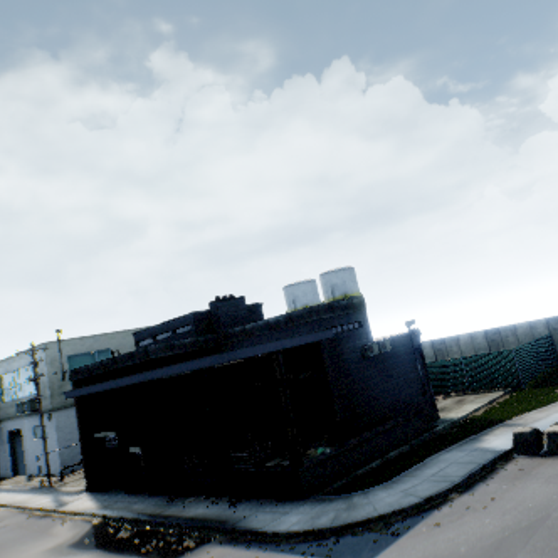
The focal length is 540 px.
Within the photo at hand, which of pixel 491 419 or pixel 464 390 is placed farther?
pixel 464 390

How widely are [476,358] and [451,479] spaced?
1733 centimetres

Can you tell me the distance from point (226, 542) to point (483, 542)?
353 inches

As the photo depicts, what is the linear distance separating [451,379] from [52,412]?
2970 cm

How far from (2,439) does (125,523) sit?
32732 mm

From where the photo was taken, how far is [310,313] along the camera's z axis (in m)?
25.0

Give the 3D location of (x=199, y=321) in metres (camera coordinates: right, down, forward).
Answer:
(-4.26, 2.39, 31.14)

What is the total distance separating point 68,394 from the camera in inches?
1256

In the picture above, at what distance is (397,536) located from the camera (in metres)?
15.5

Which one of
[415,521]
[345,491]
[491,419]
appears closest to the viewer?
[415,521]

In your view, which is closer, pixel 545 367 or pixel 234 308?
pixel 234 308

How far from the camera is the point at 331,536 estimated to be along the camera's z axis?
1683 centimetres

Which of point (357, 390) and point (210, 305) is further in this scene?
point (210, 305)

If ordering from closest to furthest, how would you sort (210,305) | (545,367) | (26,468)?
(210,305) → (545,367) → (26,468)

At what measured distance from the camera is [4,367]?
50.6 m

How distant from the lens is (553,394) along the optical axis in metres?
27.7

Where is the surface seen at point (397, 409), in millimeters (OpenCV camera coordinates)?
(6119, 6553, 27126)

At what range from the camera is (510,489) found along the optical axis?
16.6 meters

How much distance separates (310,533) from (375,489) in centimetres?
337

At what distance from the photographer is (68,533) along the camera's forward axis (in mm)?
26013

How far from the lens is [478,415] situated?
27992 mm

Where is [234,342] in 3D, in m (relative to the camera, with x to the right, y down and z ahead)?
(-2.16, 3.34, 29.38)

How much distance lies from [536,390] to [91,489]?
26.5m
